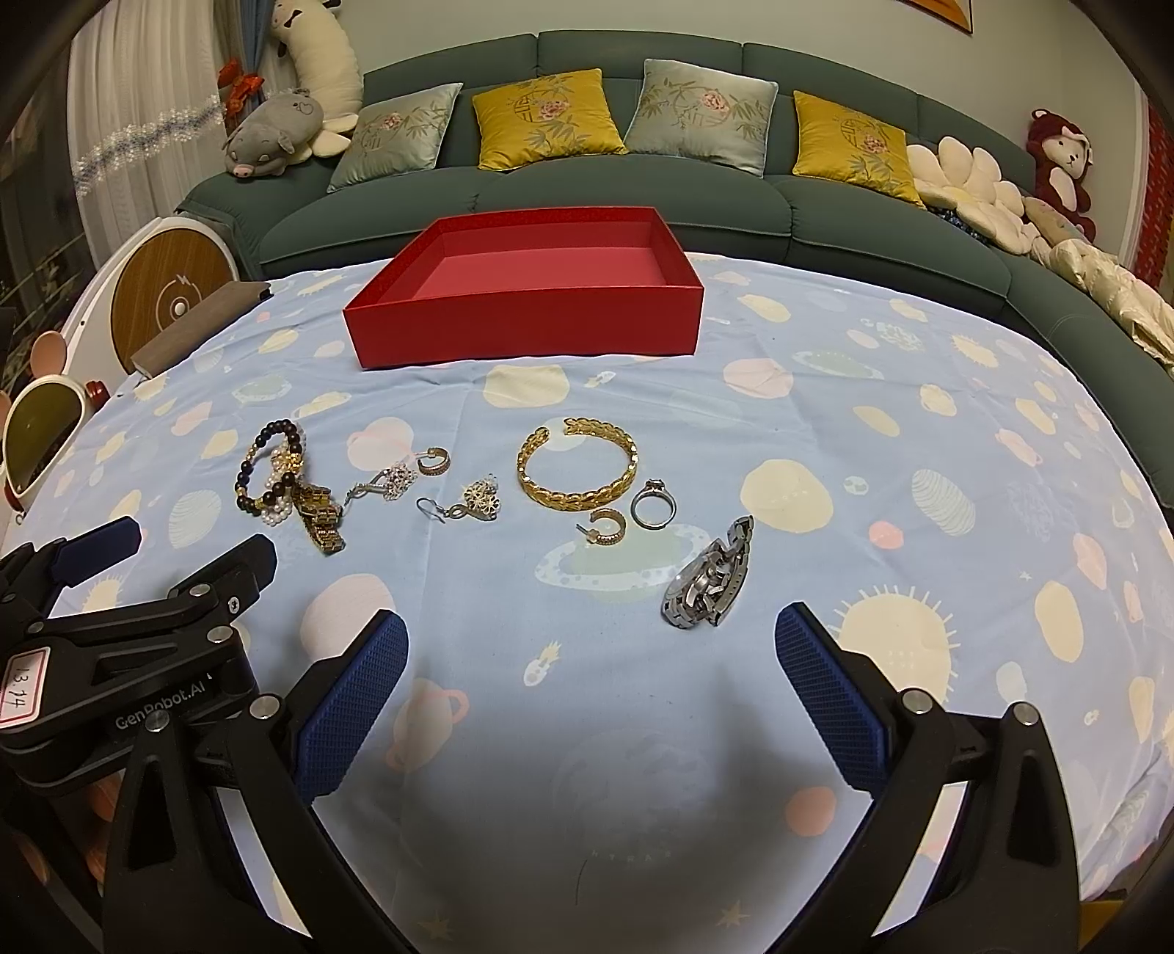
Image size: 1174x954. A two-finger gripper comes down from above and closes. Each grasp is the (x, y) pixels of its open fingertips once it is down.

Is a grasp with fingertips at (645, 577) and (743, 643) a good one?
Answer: No

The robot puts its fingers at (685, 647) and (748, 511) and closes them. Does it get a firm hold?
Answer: Yes

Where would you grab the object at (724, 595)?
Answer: [[671, 544], [768, 600]]

